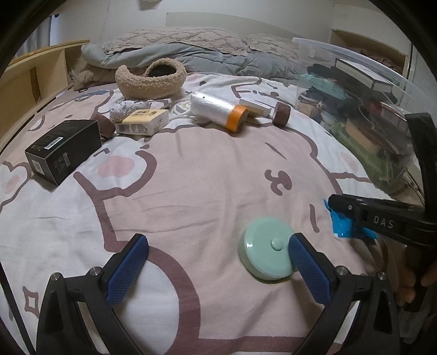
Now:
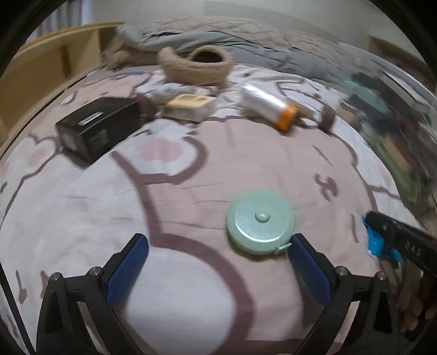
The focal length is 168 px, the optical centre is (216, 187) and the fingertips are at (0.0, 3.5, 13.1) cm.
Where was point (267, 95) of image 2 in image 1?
[217, 100]
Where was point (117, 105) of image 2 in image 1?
[77, 128]
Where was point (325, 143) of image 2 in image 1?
[279, 139]
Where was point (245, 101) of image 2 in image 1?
[195, 110]
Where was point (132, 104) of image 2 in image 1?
[89, 125]
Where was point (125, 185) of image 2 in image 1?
[86, 202]
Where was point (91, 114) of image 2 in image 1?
[55, 138]
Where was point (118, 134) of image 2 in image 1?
[80, 155]
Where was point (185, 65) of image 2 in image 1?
[138, 81]
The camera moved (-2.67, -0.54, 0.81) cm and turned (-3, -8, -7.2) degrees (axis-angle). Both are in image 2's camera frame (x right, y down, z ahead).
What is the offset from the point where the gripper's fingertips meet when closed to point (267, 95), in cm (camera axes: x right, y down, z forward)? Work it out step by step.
Match in image 1: (217, 100)
Lens distortion: too large to triangulate
Depth by eye ≈ 20.6 cm
Right of the camera ≈ 7.2 cm
Down from the camera ≈ -13.2 cm
From the fingertips = (right, down, depth) - fingertips = (7.2, -13.2, 20.6) - (0.0, 3.5, 13.1) = (7.2, -16.7, 7.5) cm
Would closing now pinch that exact spot? no
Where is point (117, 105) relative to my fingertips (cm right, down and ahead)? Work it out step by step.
Match in image 1: (77, 128)
Lens distortion: too large to triangulate
Depth by eye ≈ 16.9 cm
Right of the camera ≈ -12.8 cm
Down from the camera ≈ -10.5 cm
From the fingertips = (right, down, depth) - fingertips = (-12.8, -10.5, 16.9) - (0.0, 3.5, 13.1) = (-12.8, -14.0, 3.8) cm
Would closing now pinch that exact spot? no
